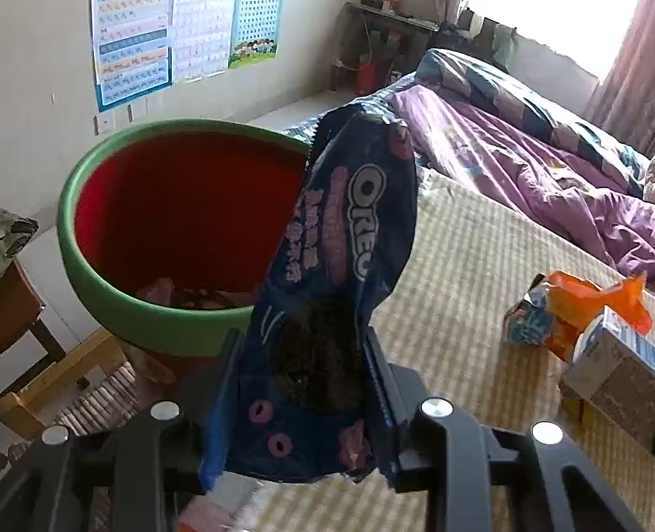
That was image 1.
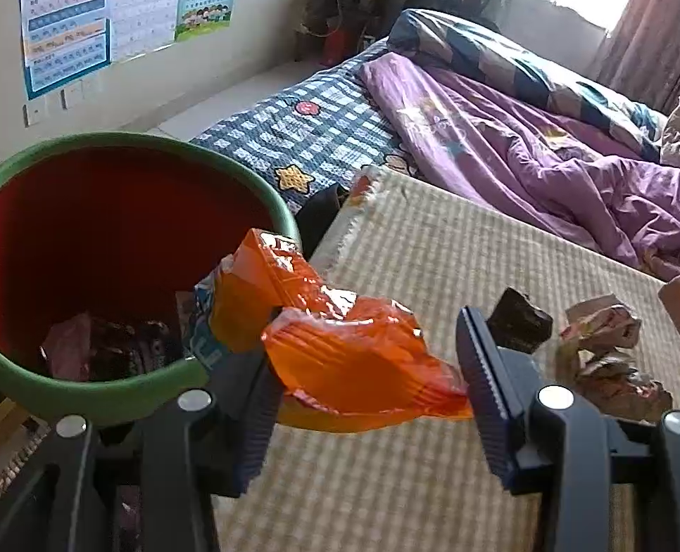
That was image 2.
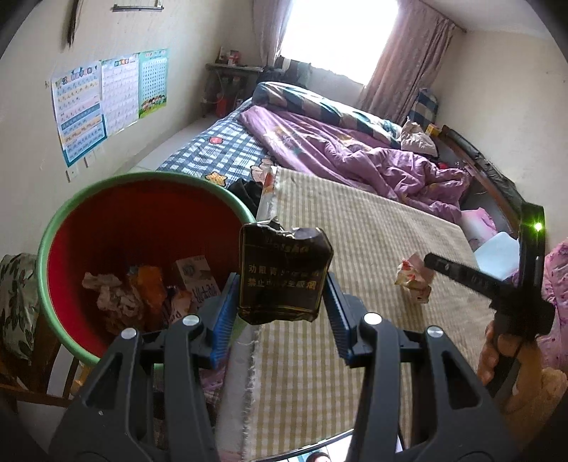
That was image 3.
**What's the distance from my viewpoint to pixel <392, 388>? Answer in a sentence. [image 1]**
Its depth is about 8.8 centimetres.

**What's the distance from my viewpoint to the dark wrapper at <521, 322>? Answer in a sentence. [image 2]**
I'd estimate 30.2 centimetres.

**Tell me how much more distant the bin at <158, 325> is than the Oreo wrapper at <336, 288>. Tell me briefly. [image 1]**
7.6 centimetres more distance.

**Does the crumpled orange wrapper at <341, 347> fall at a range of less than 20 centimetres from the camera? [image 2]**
yes

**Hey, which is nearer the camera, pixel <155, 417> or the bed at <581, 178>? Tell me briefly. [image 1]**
Should be pixel <155, 417>.

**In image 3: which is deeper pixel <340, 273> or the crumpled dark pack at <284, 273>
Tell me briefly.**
pixel <340, 273>

